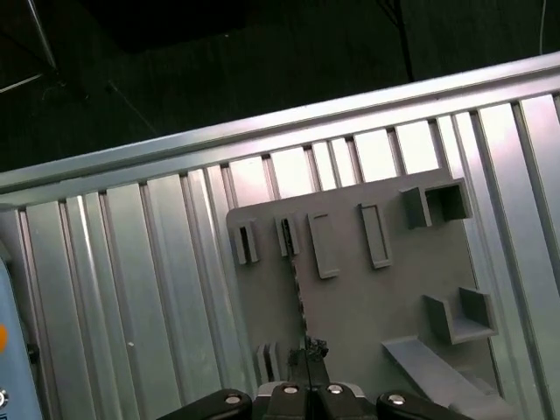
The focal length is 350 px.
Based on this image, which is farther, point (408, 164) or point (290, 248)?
point (408, 164)

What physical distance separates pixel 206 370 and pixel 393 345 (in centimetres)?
16.9

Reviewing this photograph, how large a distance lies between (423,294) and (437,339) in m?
0.043

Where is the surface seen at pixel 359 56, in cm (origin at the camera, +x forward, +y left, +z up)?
(109.2, -25.5, 50.1)

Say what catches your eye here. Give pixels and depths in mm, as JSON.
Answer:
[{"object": "tray", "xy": [367, 316], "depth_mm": 308}, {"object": "ram", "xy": [297, 293], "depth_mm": 304}]

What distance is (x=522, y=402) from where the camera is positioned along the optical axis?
0.308 meters

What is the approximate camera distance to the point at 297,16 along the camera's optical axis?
1.117 meters

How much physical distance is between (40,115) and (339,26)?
1011mm

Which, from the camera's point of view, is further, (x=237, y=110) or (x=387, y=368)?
(x=237, y=110)

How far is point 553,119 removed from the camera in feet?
1.051

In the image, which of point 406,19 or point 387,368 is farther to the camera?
point 406,19

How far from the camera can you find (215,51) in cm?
111.1

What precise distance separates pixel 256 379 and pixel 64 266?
0.674 feet

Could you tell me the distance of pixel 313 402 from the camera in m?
0.118

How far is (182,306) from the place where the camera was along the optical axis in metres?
0.317

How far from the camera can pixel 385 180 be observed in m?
0.313

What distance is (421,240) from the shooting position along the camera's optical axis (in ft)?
1.016

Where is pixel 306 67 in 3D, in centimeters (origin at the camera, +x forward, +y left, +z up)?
(109.5, -8.9, 46.5)
